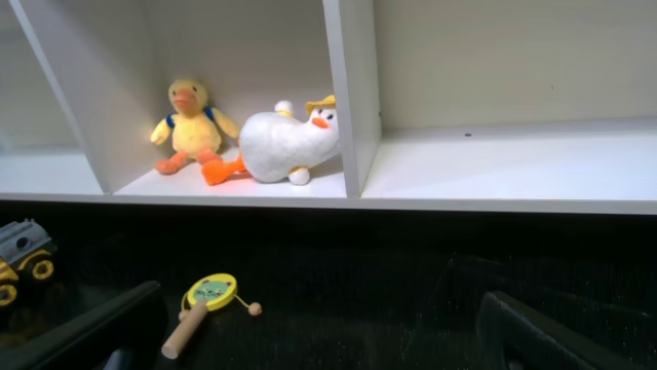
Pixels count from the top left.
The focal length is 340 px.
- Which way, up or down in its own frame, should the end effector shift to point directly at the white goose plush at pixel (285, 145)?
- Down
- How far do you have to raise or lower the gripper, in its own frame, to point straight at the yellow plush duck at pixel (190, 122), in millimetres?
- 64 mm down
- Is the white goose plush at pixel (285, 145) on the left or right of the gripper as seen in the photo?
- Left
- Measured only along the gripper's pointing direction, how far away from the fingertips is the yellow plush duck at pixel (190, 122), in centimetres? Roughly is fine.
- About 37 cm
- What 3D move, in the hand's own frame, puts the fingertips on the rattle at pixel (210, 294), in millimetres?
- 122 mm to the left, 185 mm down, 175 mm forward
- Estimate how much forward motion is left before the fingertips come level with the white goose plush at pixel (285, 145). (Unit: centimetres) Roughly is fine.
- About 25 cm
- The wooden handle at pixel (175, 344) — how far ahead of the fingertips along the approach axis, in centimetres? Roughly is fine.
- About 11 cm
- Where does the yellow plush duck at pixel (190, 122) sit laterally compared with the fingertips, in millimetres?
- 193 mm to the left
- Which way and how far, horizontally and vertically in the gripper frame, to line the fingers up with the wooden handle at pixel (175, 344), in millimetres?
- 133 mm to the left, 181 mm down
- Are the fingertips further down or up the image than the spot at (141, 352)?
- Up
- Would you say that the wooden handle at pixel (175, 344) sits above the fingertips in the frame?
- No
